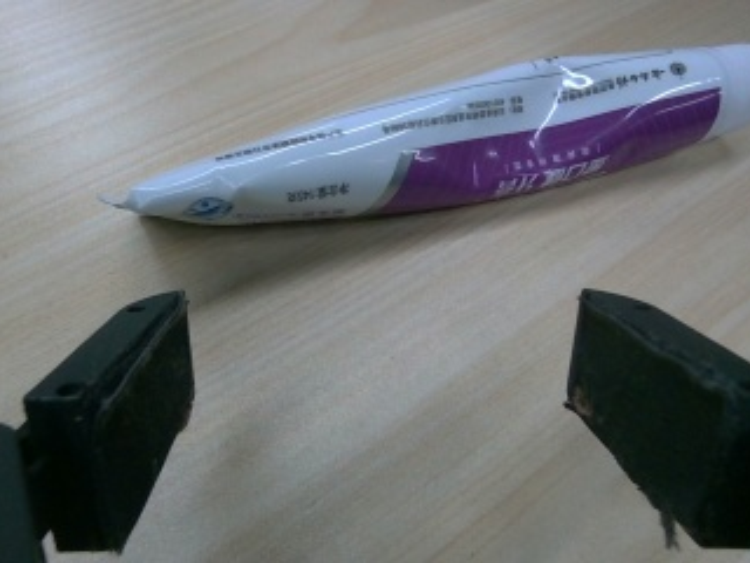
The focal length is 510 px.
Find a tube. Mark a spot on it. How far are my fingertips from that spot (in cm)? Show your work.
Where the fingertips would meet: pixel (385, 315), depth ≈ 11.4 cm
Tube: pixel (551, 123), depth ≈ 14.7 cm
Forward = object depth − fingertip depth = 14.7 − 11.4 = 3.3 cm
Right of the fingertips ≈ 5.1 cm
Down from the fingertips ≈ -5.4 cm
Distance = √(forward² + right² + down²) = √(3.3² + 5.1² + (-5.4)²) = 8.1 cm
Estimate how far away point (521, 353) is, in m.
0.133
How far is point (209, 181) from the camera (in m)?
0.126
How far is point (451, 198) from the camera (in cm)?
14.9
